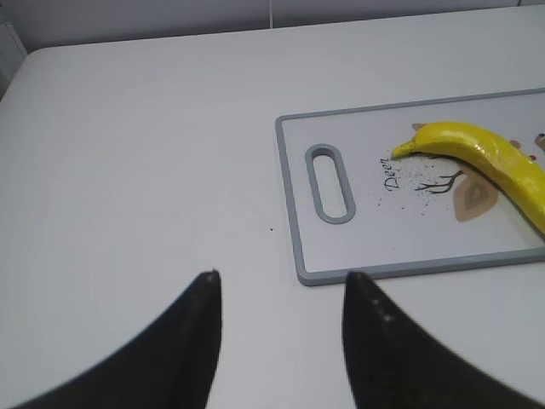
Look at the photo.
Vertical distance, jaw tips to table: 23 cm
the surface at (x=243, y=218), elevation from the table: 0 cm
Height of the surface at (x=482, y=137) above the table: 4 cm
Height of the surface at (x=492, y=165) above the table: 3 cm
